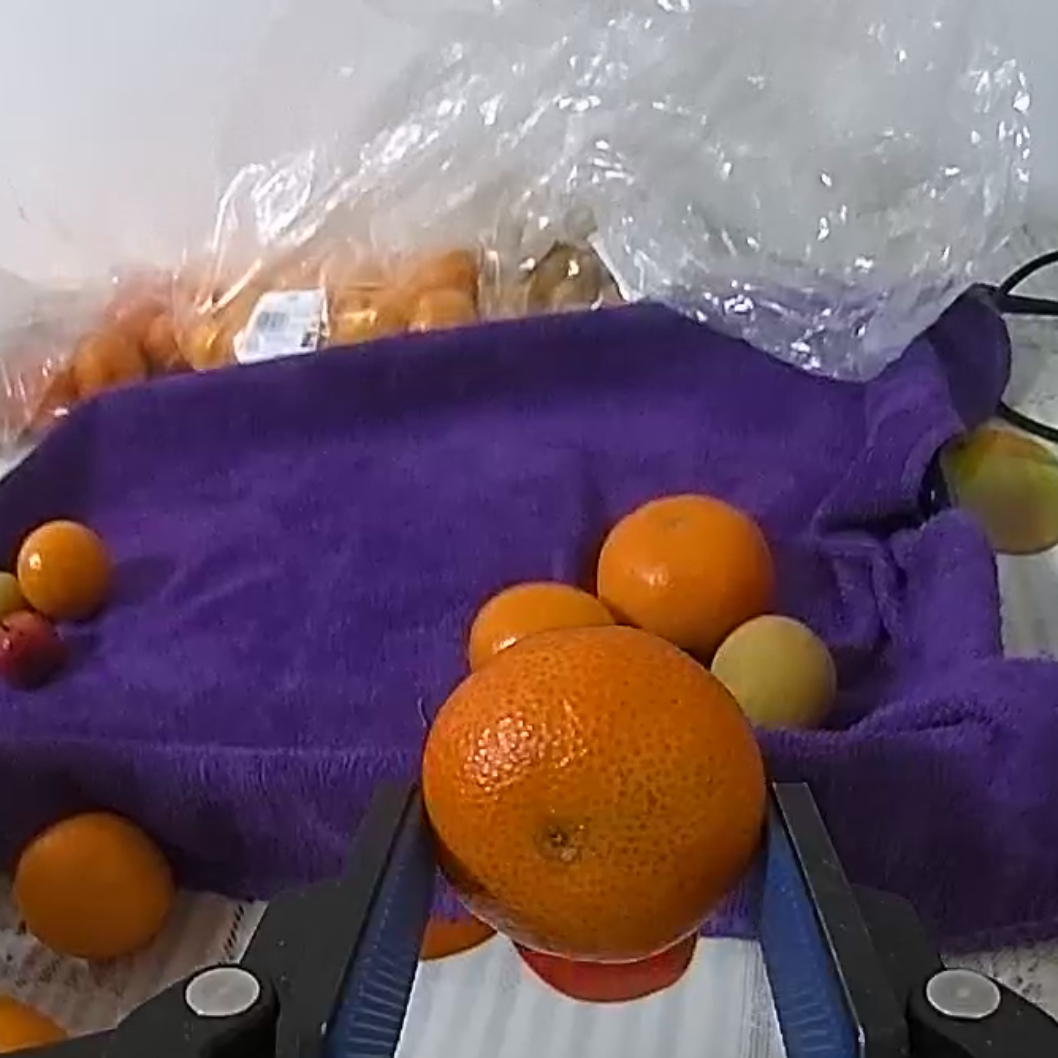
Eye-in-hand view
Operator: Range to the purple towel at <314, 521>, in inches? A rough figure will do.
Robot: Depth: 13 in.
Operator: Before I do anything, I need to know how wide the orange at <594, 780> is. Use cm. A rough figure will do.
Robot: Maybe 4 cm.
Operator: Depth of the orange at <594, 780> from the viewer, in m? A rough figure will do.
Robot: Approximately 0.10 m.
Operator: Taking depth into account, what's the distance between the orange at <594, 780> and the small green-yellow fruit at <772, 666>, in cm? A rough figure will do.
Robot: That's roughly 9 cm.
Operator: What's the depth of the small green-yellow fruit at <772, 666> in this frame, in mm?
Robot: I'd say 191 mm.
